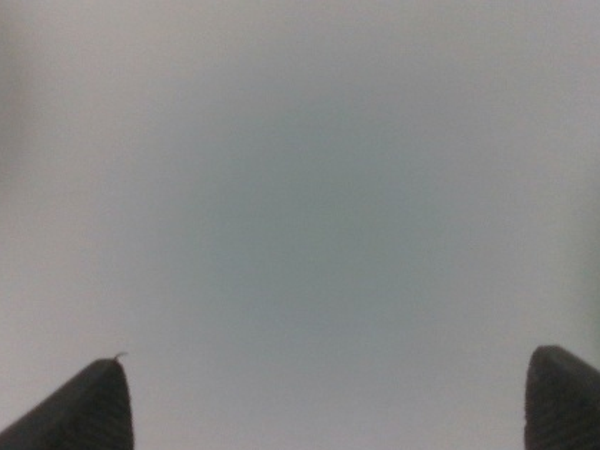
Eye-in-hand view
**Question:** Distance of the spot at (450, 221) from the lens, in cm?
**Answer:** About 27.3 cm.

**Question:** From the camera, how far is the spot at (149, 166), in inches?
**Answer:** About 10.6 in.

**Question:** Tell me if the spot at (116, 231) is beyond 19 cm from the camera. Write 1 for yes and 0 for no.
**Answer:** 1

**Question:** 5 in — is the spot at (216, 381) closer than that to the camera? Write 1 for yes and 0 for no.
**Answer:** 0

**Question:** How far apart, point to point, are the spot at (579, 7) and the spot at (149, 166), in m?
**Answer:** About 0.195 m.

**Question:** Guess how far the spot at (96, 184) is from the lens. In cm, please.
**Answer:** About 26.8 cm.

